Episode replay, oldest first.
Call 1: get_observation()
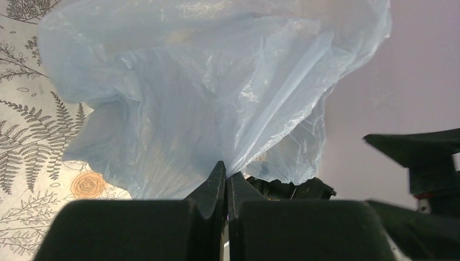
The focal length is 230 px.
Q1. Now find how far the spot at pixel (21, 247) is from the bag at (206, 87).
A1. 0.282 m

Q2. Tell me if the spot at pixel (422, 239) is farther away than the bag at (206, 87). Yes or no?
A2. Yes

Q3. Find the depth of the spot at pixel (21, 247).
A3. 0.254 m

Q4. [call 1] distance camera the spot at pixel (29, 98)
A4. 0.237 m

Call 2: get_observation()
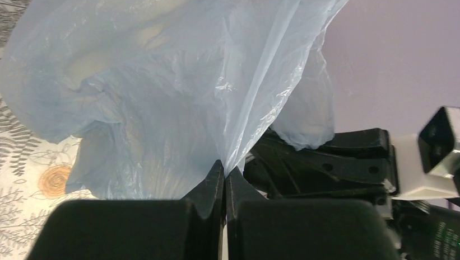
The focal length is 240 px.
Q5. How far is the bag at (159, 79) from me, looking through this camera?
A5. 0.181 m

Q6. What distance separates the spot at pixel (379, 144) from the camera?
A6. 0.190 m

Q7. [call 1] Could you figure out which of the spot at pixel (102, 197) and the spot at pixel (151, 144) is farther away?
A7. The spot at pixel (102, 197)

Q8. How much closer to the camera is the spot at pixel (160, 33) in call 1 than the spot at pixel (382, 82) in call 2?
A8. 0.487 m

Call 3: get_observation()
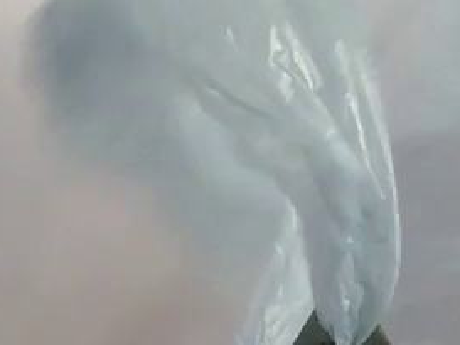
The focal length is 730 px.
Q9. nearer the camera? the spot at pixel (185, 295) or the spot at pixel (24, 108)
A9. The spot at pixel (24, 108)

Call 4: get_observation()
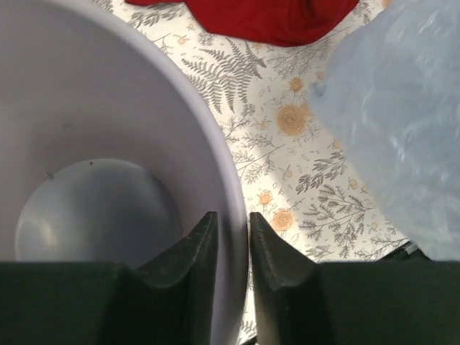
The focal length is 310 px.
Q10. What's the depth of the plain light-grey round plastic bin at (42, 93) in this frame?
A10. 0.204 m

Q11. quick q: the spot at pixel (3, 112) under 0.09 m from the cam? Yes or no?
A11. No

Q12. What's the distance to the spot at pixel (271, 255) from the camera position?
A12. 0.090 m

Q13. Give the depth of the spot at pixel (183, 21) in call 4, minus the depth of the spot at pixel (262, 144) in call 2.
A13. 0.220 m

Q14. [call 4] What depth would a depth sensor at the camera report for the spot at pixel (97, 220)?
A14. 0.265 m

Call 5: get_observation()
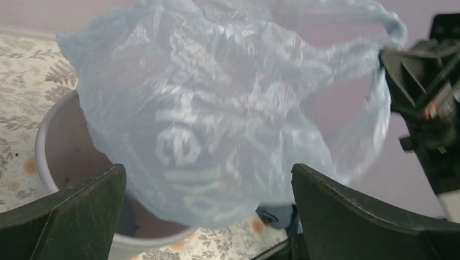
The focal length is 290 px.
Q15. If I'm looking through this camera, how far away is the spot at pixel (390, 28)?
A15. 0.314 m

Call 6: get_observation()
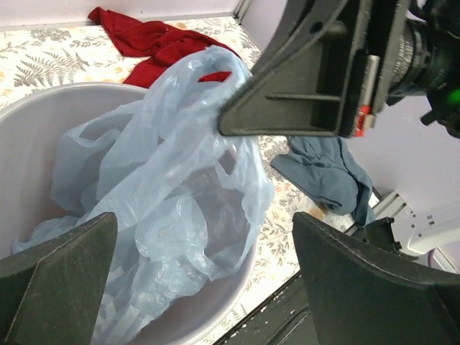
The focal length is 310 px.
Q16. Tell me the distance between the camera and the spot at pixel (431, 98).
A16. 0.270 m

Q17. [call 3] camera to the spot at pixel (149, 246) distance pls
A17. 0.856 m

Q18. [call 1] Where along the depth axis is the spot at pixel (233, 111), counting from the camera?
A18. 0.147 m

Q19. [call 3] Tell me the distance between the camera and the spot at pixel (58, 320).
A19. 0.833 m

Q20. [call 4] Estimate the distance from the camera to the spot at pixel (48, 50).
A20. 0.173 m

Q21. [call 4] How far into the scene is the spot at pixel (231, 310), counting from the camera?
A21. 0.126 m

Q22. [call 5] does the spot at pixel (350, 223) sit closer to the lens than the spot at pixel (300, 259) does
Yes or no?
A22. Yes

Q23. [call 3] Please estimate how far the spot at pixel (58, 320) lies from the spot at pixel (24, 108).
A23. 0.255 m

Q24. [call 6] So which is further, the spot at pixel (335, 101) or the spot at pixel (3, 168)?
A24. The spot at pixel (3, 168)

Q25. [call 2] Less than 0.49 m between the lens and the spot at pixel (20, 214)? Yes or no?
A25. Yes

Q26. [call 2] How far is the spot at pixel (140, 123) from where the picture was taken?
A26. 0.194 m

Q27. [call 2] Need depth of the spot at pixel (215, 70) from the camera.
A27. 0.165 m

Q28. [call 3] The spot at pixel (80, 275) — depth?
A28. 0.822 m

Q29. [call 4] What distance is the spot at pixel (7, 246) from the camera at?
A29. 0.245 m

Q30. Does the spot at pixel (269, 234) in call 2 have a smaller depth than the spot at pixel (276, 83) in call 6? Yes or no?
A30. Yes

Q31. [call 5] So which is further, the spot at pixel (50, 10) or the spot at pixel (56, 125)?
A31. The spot at pixel (50, 10)

